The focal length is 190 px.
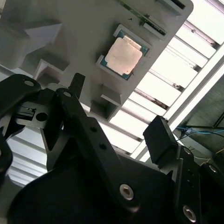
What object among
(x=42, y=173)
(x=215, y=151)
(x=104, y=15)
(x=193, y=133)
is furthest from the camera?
(x=215, y=151)

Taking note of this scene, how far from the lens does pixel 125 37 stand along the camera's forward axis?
250 millimetres

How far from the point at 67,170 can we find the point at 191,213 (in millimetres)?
49

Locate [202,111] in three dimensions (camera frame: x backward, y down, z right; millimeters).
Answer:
(-1253, -5, 607)

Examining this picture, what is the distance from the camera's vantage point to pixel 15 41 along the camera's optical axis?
133 millimetres

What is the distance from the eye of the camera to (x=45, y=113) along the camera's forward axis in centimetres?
10.5

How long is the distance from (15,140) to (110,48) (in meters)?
0.25

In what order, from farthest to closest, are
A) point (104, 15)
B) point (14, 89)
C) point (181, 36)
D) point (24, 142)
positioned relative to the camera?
point (24, 142), point (181, 36), point (104, 15), point (14, 89)

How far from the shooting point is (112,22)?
25.2cm

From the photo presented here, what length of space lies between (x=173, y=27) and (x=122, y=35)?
72 mm

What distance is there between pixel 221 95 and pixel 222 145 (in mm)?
383

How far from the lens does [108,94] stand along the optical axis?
27.5cm

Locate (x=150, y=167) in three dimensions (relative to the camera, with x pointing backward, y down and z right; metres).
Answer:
(-0.101, 0.030, 0.021)

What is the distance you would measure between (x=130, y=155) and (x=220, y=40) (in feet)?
0.81

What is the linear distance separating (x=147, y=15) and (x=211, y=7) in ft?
0.29

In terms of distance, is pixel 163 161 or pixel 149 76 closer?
pixel 163 161

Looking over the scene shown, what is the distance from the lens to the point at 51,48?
0.27 metres

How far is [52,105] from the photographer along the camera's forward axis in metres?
0.11

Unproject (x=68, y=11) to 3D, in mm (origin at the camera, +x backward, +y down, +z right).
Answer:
(-246, -135, -58)

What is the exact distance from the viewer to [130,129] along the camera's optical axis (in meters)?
0.34

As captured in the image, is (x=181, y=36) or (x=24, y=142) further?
(x=24, y=142)

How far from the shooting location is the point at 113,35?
0.25 metres

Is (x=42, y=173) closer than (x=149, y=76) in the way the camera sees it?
No
